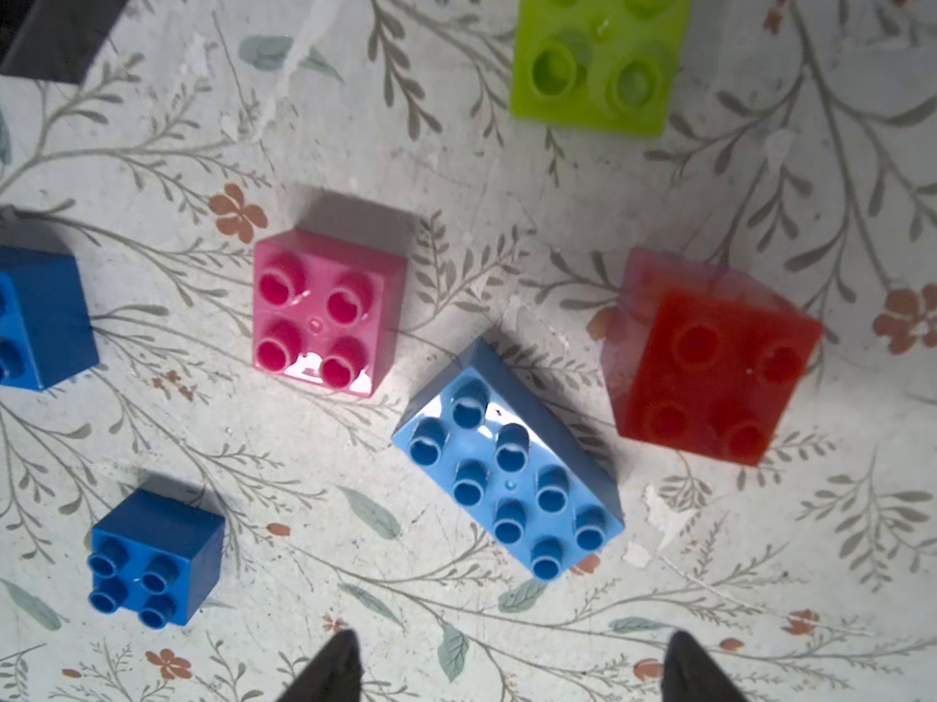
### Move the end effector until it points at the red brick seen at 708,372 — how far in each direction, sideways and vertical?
1.4 inches right, 1.9 inches up

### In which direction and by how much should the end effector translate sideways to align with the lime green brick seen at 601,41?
0.6 inches right

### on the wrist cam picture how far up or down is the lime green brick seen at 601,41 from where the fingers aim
4.0 inches up

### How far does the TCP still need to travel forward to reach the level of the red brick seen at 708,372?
approximately 0.9 inches

